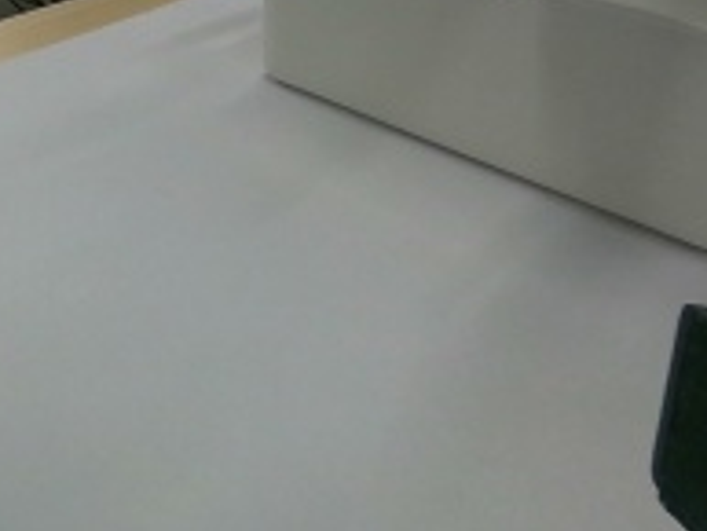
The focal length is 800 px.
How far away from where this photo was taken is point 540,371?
0.307 meters

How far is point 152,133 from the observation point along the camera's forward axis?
0.402m

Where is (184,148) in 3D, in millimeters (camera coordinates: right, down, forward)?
(-86, -60, 396)

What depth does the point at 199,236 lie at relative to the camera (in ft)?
1.109

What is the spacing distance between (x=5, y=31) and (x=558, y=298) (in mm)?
404

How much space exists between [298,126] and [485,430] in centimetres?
21.4

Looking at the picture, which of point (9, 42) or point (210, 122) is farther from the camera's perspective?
point (9, 42)

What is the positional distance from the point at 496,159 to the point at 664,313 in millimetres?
109

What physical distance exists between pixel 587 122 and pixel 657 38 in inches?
1.80

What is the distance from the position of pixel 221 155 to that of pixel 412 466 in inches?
7.82

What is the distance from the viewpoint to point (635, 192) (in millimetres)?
380

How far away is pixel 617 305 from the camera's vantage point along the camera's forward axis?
0.346 meters

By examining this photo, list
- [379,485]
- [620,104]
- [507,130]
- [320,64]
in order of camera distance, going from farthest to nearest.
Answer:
[320,64] → [507,130] → [620,104] → [379,485]

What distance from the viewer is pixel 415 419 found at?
0.277 metres

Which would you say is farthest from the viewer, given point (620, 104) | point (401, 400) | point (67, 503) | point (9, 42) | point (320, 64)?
point (9, 42)

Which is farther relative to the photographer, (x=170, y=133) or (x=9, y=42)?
(x=9, y=42)

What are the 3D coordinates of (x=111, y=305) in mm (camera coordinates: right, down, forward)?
(-92, 15, 293)

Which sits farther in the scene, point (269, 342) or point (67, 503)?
point (269, 342)

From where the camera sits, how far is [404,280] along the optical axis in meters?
0.338

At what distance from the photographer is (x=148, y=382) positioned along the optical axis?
266 mm

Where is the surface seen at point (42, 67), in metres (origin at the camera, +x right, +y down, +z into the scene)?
(-0.183, -0.118, 0.447)

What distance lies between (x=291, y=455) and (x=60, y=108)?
0.254 metres

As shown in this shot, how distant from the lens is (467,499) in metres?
0.254
